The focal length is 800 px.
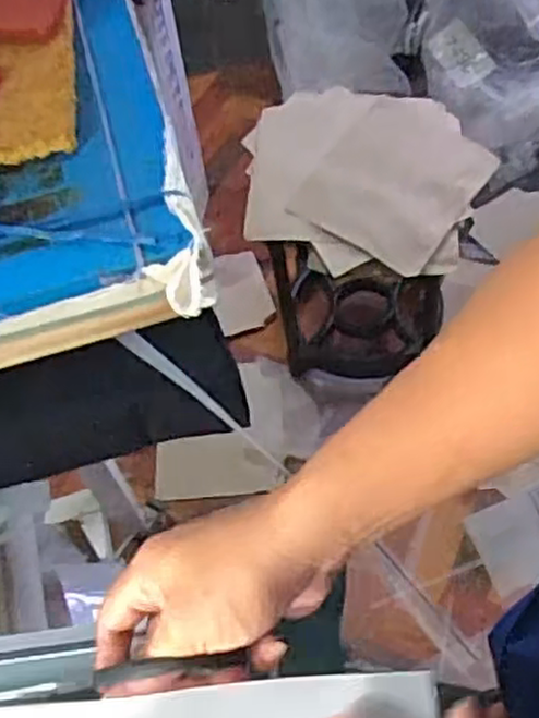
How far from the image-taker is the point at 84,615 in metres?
1.019

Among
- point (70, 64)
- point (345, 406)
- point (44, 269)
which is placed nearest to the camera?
point (44, 269)

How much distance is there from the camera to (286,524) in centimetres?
36.1

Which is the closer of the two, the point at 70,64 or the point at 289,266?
the point at 70,64

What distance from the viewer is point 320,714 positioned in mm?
356

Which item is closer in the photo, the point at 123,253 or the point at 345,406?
the point at 123,253

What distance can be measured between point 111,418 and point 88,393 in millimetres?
25

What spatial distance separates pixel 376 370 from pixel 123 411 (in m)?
1.070

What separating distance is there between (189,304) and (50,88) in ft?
0.619

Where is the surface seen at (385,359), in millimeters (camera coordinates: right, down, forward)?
(235, 1, 1589)

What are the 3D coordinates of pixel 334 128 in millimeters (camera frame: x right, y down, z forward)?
(105, -366, 1267)

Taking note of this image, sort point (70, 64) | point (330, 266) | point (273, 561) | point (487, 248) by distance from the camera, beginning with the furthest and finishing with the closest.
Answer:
point (487, 248), point (330, 266), point (70, 64), point (273, 561)

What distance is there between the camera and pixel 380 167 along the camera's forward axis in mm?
1236

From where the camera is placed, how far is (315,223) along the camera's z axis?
3.907 ft

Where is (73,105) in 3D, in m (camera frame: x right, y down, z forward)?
(-0.120, -0.157, 0.508)

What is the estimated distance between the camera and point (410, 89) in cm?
228.5

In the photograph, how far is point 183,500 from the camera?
4.875 feet

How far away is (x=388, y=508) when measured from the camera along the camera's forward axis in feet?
1.200

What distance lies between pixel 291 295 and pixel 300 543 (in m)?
1.380

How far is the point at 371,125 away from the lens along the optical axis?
1272 mm

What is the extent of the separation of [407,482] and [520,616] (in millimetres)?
237

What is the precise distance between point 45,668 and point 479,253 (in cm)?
152.1

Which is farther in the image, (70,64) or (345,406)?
(345,406)
